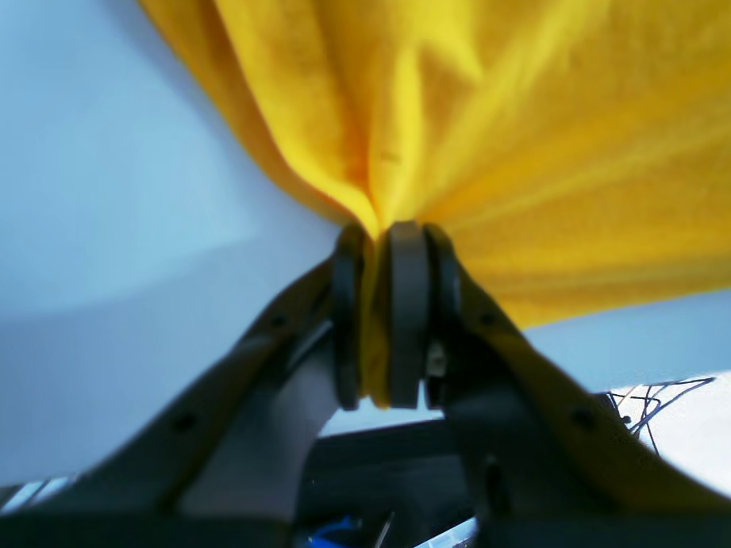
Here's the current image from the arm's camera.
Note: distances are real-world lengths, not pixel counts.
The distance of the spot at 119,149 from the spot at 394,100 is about 79 mm.
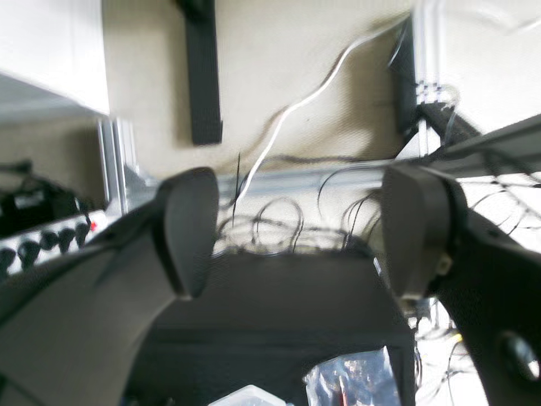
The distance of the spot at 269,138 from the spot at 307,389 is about 636 mm.
